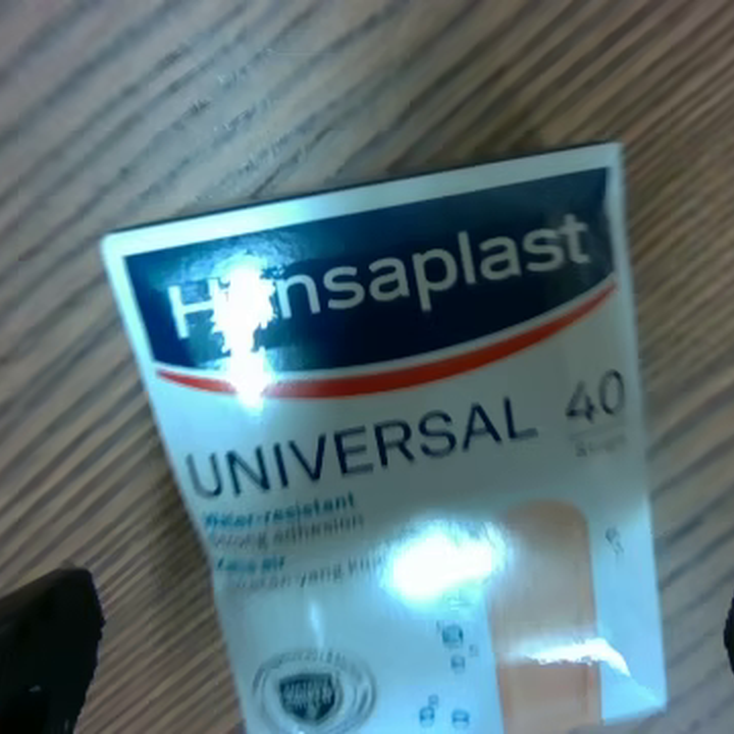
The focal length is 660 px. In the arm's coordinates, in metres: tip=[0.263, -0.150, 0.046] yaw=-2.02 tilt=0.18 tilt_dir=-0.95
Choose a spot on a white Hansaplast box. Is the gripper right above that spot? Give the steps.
White Hansaplast box: pixel (380, 327)
Spot straight below the gripper: (396, 557)
Gap right in the picture ~ -0.003 m
Gap up in the picture ~ 0.038 m
Picture right, in the arm's axes = (cos(yaw), sin(yaw)) = (cos(-2.02), sin(-2.02)) = (-0.434, -0.901)
Picture up, in the arm's axes = (-sin(yaw), cos(yaw)) = (0.901, -0.434)
Move = gap right * picture right + gap up * picture up = -0.003 * (-0.434, -0.901) + 0.038 * (0.901, -0.434) = (0.036, -0.014) m
Goal = tip + move = (0.263, -0.150) + (0.036, -0.014) = (0.299, -0.164) m
Length of the move = sqrt(0.036**2 + (-0.014)**2) = 0.039 m
Lined up (within 0.02 m)? 0.039 >= 0.02, so no
